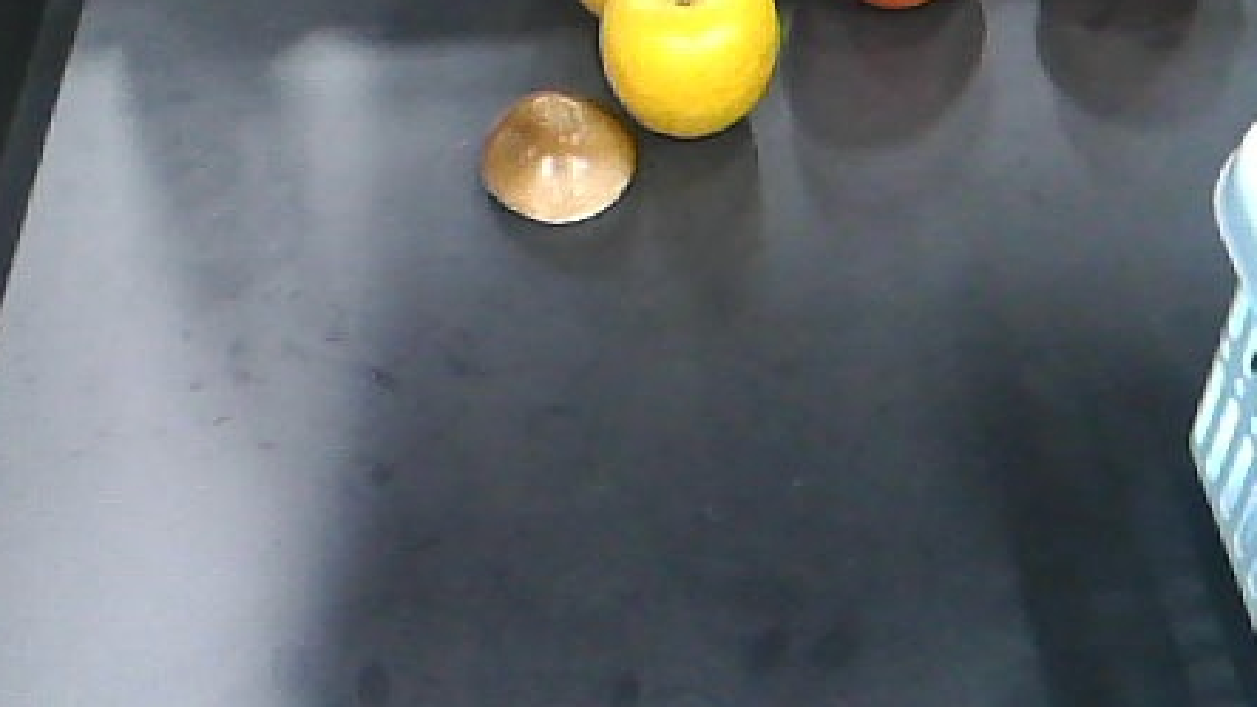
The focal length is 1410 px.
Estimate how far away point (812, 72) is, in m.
0.672
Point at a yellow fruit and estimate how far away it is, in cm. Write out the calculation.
Location: (690, 32)
Edges: (600, 44), (778, 44)
Size in pixels = 778 − 600 = 178 px
Physical size ≈ 7.9 cm
Distance from the camera = focal length × physical size ÷ size in pixels = 1410 × 7.9 ÷ 178 = 62.6 cm
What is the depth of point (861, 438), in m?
0.551
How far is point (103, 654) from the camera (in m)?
0.520
